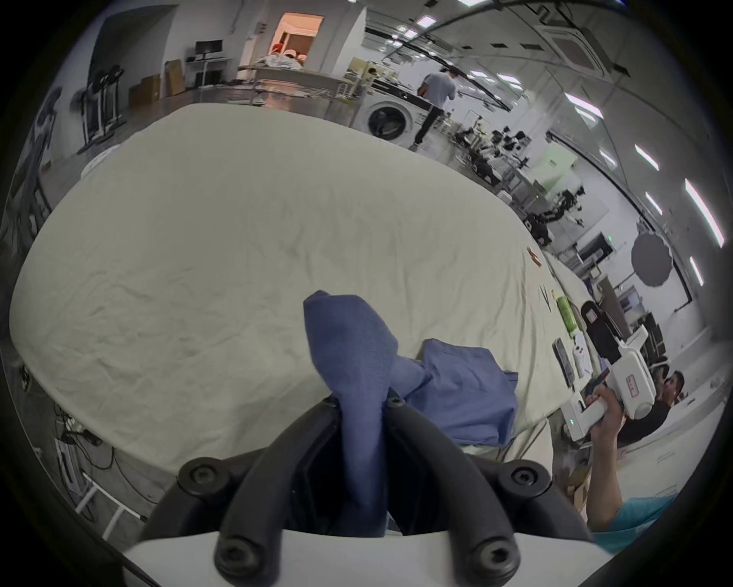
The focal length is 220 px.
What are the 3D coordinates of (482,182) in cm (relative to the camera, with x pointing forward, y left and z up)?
(387.9, -251.7, 242.8)

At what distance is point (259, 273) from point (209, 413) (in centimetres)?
19.3

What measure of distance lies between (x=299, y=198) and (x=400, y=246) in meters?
0.225

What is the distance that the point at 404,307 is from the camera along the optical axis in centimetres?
35.2

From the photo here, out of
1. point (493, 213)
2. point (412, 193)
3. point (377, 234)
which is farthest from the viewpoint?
point (493, 213)

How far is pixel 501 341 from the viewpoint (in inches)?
16.13

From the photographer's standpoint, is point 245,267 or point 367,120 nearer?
point 245,267

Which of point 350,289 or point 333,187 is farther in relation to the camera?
point 333,187

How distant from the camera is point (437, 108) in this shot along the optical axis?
8.197ft

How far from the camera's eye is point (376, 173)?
0.575m

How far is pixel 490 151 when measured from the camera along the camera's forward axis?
3.962m

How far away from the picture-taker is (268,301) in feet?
0.874

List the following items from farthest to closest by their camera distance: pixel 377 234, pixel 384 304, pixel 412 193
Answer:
pixel 412 193 > pixel 377 234 > pixel 384 304

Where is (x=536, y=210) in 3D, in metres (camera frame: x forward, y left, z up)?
(3.883, -4.049, 1.999)

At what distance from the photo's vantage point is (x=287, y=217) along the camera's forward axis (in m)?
0.353

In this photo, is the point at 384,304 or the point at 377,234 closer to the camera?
the point at 384,304

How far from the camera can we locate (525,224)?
3433mm

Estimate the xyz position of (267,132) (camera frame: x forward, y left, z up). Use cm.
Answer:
(51.7, 31.8, 51.7)

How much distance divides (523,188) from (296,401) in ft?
22.351

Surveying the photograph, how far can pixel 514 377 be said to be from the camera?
0.312 metres

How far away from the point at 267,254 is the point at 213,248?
8.6 cm

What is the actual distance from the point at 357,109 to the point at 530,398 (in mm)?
2217

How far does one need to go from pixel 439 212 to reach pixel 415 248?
0.776ft
